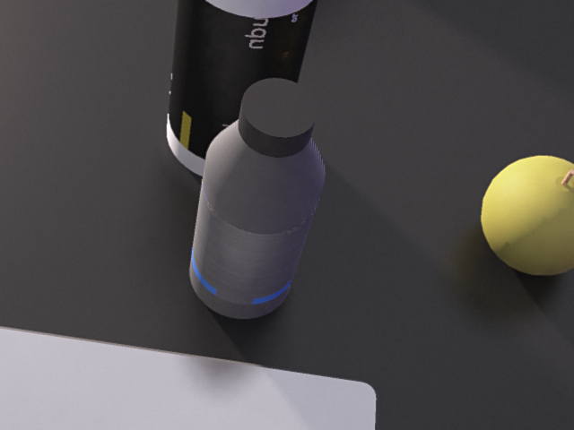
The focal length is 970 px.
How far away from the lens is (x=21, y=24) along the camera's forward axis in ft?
1.83

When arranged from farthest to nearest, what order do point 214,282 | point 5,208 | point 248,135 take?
point 5,208 > point 214,282 > point 248,135

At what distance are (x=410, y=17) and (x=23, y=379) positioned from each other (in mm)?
330

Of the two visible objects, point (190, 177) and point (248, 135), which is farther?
point (190, 177)

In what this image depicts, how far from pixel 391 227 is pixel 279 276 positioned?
0.310ft

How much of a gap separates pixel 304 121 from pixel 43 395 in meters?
0.17

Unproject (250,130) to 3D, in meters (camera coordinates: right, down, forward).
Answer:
(-0.014, -0.033, 0.377)

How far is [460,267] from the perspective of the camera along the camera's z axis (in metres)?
0.51

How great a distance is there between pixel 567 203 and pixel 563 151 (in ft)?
0.33

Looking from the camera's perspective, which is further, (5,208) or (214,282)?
(5,208)

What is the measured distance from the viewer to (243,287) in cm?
44.8

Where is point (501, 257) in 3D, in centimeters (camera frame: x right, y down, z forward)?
(11.0, 2.2, 49.8)

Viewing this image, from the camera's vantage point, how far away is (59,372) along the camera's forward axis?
0.43 metres

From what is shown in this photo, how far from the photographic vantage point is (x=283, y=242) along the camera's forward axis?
42.1cm

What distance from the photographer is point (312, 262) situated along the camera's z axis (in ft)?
1.64

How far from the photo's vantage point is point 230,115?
0.47m

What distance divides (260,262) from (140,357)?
71mm

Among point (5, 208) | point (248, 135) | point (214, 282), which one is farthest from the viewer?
point (5, 208)

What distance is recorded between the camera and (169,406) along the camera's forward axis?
16.98 inches

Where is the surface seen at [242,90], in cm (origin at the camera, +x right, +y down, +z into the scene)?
(-2.1, -5.9, 45.7)

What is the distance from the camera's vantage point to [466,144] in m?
0.56

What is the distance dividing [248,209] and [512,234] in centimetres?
15.2
